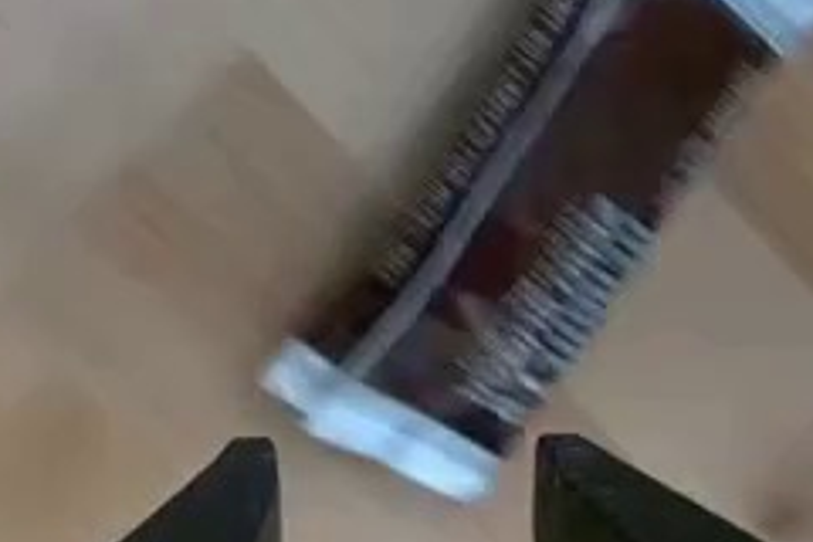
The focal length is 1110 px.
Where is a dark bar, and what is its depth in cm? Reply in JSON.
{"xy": [557, 181], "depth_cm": 12.7}
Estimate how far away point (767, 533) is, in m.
0.152
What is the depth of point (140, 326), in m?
0.137
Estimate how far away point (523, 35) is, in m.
0.127
